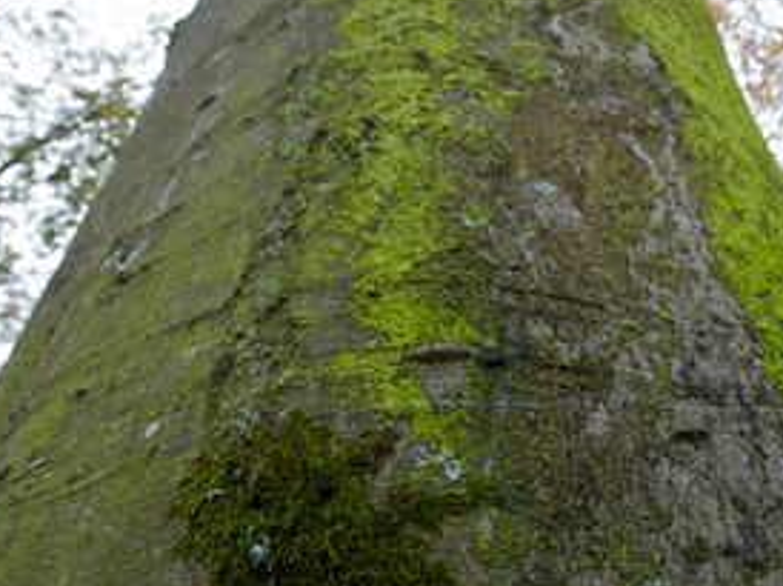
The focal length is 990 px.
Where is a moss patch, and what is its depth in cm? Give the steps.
Position in the image: (315, 533)
Edge pixels: (172, 513), (475, 507)
Apparent span = sqrt((475 - 172)^2 + (513 - 507)^2) = 303 px
True span ≈ 10.2 cm
Depth = focal length * true span / apparent span = 990 * 10.2 / 303 = 33.3 cm
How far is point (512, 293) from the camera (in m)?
0.413
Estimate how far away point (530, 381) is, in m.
0.386
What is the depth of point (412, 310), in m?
0.396
